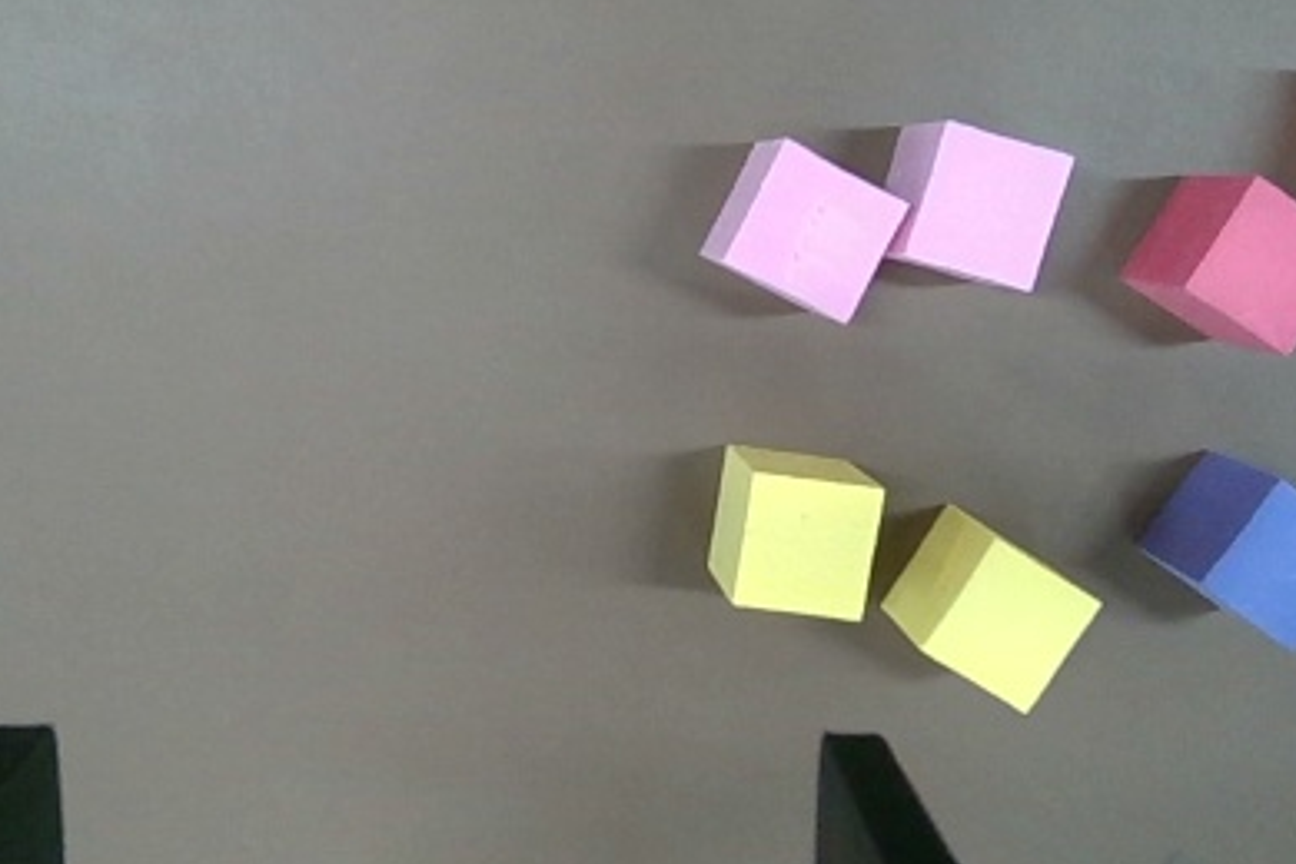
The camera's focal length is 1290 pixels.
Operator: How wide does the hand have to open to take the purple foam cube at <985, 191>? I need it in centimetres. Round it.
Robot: 7 centimetres.
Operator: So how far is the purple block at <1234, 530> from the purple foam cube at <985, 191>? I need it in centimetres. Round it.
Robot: 20 centimetres.
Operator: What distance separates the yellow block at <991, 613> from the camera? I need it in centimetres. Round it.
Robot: 58 centimetres.
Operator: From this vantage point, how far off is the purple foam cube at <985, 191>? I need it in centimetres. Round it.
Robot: 56 centimetres.
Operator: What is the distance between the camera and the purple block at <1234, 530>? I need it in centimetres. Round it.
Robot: 59 centimetres.
